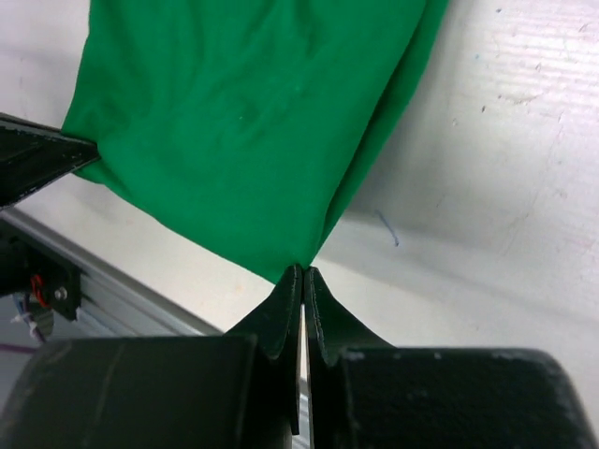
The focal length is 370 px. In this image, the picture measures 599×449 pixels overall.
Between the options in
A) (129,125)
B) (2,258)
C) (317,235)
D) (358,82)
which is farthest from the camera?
(2,258)

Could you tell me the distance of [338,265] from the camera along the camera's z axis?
0.766ft

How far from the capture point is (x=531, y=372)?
0.032 m

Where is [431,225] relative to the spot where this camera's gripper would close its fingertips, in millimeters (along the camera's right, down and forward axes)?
(69, -20, 49)

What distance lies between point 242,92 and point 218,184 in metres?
0.060

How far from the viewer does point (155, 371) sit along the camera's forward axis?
0.105ft

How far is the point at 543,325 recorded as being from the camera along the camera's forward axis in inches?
7.22

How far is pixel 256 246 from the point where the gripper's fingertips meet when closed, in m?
0.088

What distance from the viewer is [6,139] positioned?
9.50 inches

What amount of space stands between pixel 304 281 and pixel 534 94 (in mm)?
134

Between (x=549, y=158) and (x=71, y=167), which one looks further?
(x=71, y=167)

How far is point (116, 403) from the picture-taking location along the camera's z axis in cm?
3.0

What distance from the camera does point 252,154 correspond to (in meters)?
0.227

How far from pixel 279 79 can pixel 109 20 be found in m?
0.148

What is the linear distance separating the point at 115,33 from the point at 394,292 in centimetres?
26.2

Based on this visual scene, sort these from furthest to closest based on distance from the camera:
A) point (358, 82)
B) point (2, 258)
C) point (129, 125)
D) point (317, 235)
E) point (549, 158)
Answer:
point (2, 258), point (129, 125), point (317, 235), point (358, 82), point (549, 158)

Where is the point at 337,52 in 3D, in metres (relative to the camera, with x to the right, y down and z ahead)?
(0.016, -0.093, 0.191)

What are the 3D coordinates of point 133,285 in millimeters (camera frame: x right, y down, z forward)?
(-167, 53, 353)

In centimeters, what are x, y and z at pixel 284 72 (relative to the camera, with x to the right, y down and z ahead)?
(-1.3, -9.0, 20.8)

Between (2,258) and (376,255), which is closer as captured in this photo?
(376,255)

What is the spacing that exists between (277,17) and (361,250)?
14.0 cm

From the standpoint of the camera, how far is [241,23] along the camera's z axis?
0.214 metres

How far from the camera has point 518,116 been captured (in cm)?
16.7

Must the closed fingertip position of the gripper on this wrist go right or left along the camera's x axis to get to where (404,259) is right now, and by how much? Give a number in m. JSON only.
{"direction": "right", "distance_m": 0.057}

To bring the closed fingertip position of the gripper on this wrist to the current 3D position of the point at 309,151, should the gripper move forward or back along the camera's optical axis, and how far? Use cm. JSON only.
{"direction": "forward", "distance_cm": 5.9}

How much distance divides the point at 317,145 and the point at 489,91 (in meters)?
0.089

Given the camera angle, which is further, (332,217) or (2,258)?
(2,258)
